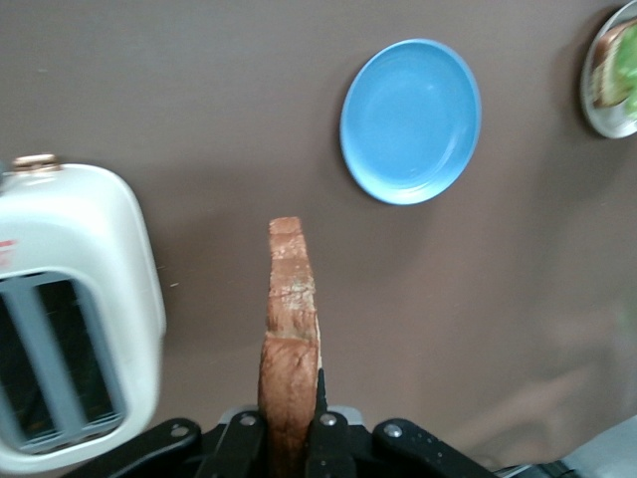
Depth reading at pixel (39, 131)?
Options: 23.8cm | 36.7cm
36.7cm
Would you say pixel (66, 138) or pixel (15, 232) is farther from the camera?
Options: pixel (15, 232) | pixel (66, 138)
pixel (66, 138)
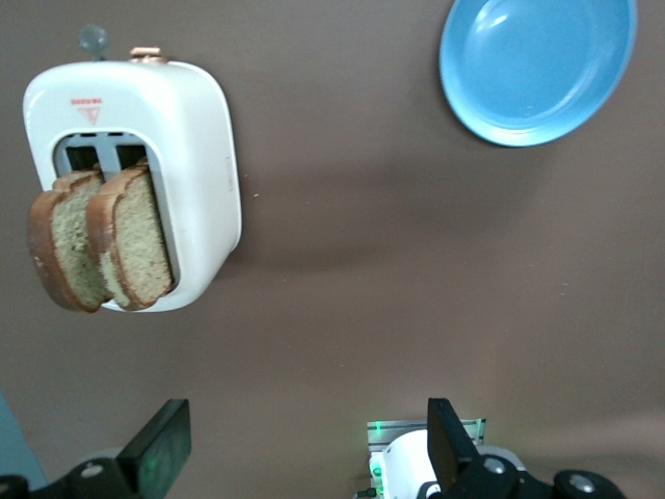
Depth reading at pixel (630, 398)?
Options: 32.8cm | 64.3cm
64.3cm
Would you say pixel (553, 390) or pixel (125, 237) is farther from the camera?
Options: pixel (553, 390) | pixel (125, 237)
pixel (553, 390)
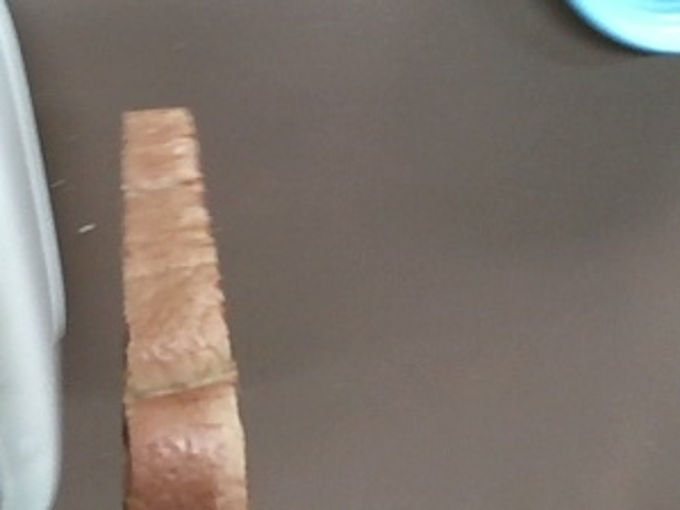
Depth reading at pixel (403, 413)?
Options: 54.3cm | 80.9cm | 120.5cm
54.3cm
Would you say pixel (319, 48) or pixel (533, 290) is farther from the camera?
Options: pixel (319, 48) | pixel (533, 290)
pixel (533, 290)
